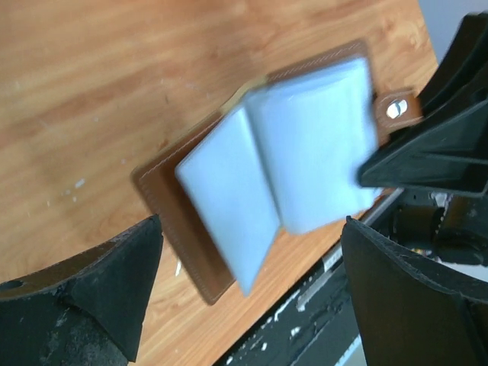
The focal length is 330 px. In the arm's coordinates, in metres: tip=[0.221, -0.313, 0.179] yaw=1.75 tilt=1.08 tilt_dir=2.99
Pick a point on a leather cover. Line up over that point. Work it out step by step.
Leather cover: at (203, 270)
Spot straight below the gripper: (223, 223)
Error right in the picture ≈ -0.002 m
Error up in the picture ≈ -0.027 m
Picture right, in the arm's axes = (cos(yaw), sin(yaw)) = (cos(1.75), sin(1.75)) = (-0.178, 0.984)
Picture up, in the arm's axes = (-sin(yaw), cos(yaw)) = (-0.984, -0.178)
Move = error right × picture right + error up × picture up = -0.002 × (-0.178, 0.984) + (-0.027) × (-0.984, -0.178) = (0.027, 0.003) m
Target = tip + move = (0.221, -0.313) + (0.027, 0.003) = (0.248, -0.310) m
Length of the move = √(0.027² + 0.003²) = 0.027 m
Already lined up (within 0.02 m)? 0.027 ≥ 0.02, so no
